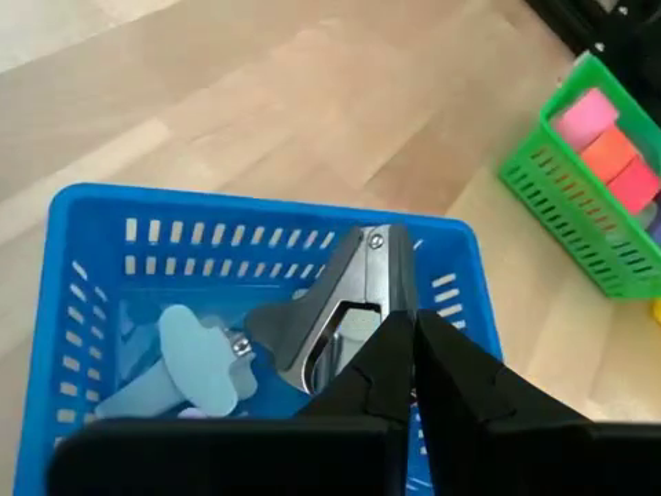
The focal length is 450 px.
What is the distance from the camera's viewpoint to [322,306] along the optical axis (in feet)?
0.428

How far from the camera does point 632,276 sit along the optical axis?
268 millimetres

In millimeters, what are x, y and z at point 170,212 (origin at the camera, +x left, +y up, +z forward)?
(50, 11, 144)

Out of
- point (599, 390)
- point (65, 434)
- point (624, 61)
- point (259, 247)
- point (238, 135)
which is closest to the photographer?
point (65, 434)

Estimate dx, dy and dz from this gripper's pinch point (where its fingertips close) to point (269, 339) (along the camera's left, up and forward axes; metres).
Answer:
(0.038, -0.009, 0.034)

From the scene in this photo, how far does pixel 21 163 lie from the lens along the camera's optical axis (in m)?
0.186

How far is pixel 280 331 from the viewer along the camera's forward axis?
0.455ft

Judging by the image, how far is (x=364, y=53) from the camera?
292mm

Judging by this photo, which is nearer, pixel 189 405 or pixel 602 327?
pixel 189 405

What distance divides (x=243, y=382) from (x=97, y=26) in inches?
7.27

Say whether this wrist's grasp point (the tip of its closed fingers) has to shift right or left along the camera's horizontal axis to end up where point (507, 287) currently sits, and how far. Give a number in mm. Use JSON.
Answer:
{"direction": "right", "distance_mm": 89}

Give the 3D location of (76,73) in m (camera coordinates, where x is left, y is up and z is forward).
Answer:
(0.114, 0.078, 0.209)

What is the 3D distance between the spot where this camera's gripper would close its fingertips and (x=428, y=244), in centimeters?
8.0

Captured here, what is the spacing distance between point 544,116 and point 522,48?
165mm

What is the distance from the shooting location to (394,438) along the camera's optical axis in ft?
0.114

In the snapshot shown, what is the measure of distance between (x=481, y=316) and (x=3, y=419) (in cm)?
17.0

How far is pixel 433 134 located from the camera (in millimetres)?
289

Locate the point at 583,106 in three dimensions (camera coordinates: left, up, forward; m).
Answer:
(-0.158, 0.089, 0.267)

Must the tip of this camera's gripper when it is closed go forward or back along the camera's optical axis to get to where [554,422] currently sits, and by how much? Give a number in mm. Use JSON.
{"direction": "back", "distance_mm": 53}

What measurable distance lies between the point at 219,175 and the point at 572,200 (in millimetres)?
208

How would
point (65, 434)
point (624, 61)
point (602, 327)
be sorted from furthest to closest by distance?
point (624, 61)
point (602, 327)
point (65, 434)

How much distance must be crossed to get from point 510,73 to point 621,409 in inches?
10.33

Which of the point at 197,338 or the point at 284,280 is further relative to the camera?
the point at 284,280

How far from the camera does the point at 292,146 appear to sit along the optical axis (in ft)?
0.791

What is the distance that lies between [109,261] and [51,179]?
2.17 inches

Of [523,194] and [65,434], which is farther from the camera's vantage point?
[523,194]

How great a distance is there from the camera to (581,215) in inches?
10.51
